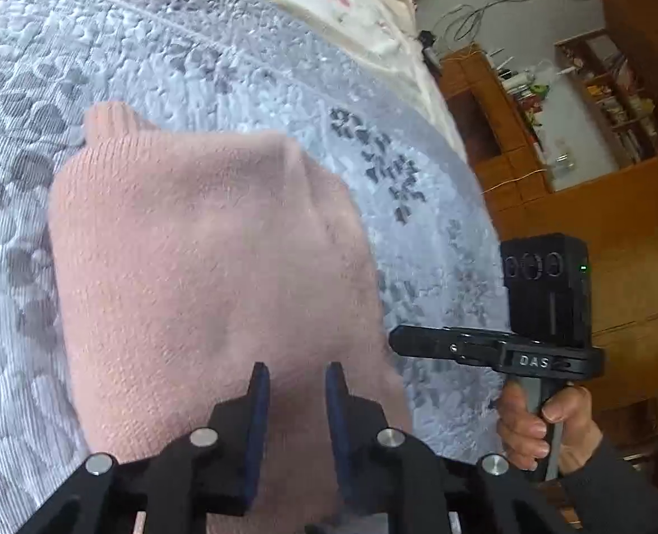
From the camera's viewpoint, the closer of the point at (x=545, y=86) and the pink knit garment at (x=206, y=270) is the pink knit garment at (x=206, y=270).
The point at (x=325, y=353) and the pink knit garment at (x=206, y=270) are 8.5 cm apart.
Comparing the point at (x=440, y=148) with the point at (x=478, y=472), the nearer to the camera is the point at (x=478, y=472).
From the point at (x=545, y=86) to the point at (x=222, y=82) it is 276.9 cm.
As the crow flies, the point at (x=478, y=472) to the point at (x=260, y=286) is 12.3 cm.
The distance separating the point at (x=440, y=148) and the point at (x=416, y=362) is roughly 53.8 cm.
